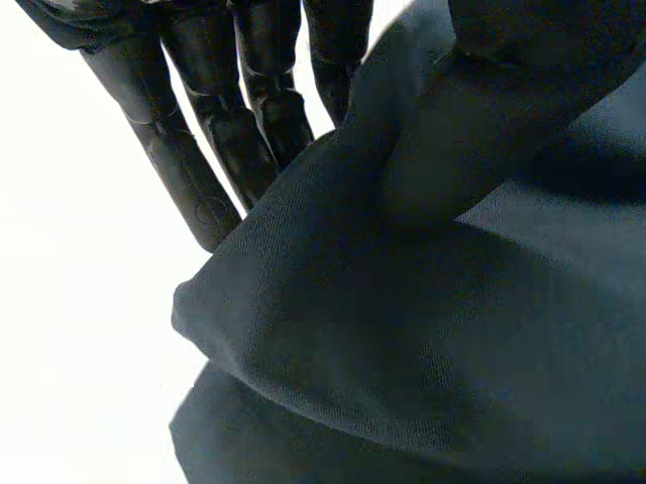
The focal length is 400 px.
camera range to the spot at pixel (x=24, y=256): 44.7 centimetres.
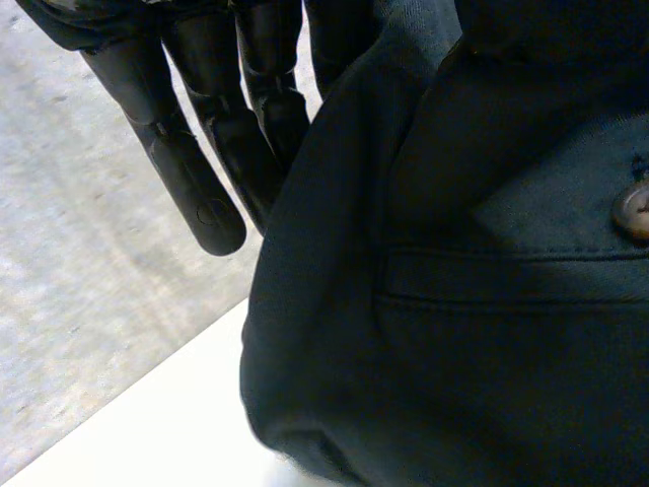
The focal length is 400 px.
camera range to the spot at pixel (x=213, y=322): 51.1 centimetres.
